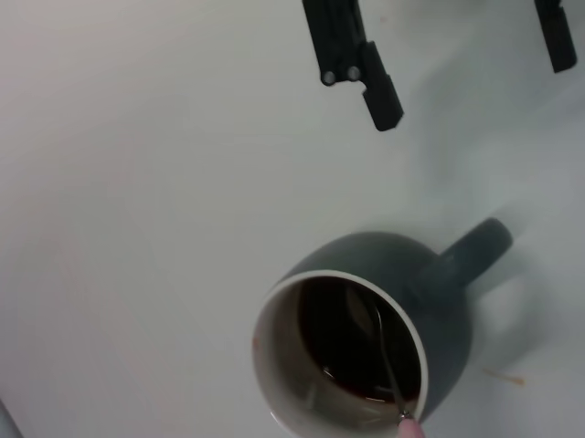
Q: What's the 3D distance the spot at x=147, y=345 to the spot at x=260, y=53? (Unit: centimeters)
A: 21.0 centimeters
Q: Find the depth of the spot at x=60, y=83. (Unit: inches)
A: 15.4 inches
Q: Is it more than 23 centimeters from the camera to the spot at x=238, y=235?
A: yes
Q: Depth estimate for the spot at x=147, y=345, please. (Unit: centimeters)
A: 38.7 centimeters
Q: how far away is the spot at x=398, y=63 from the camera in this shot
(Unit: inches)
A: 11.4 inches
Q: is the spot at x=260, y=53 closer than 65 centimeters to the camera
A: yes
